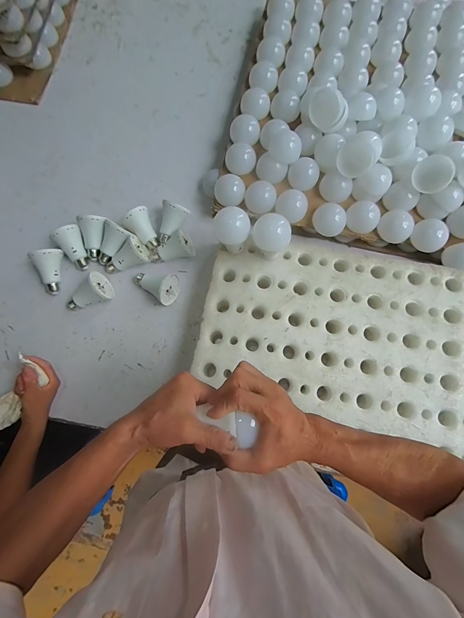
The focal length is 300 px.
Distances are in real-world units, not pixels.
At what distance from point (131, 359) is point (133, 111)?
606 millimetres

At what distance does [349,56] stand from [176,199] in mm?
508

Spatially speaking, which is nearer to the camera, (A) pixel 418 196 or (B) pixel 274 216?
(B) pixel 274 216

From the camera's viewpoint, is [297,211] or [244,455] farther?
[297,211]

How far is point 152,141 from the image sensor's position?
72.3 cm

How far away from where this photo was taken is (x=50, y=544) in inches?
11.52

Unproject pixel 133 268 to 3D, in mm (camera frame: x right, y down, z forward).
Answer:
(-211, -86, 642)

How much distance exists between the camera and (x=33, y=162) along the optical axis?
0.72m

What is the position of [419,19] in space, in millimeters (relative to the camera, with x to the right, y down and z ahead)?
(438, -674, 698)

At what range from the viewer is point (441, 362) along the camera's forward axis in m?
0.54

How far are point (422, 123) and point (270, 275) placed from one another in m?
0.44

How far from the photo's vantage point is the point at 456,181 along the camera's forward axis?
0.57 metres

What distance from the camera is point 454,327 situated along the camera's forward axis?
0.55 m

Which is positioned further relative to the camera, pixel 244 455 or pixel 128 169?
pixel 128 169

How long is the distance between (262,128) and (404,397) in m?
0.61

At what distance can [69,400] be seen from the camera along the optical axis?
0.60 m

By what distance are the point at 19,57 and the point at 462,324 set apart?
114.7 cm

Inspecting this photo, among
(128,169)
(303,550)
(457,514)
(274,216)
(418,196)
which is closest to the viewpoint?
(303,550)

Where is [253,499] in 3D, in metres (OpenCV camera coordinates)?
(0.021, 0.186, 0.292)

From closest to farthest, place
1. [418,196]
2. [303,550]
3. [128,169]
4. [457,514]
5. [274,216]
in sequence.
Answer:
[303,550]
[457,514]
[274,216]
[418,196]
[128,169]

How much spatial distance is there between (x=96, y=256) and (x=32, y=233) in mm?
163

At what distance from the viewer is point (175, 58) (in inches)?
30.80

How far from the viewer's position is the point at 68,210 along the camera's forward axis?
0.69 meters
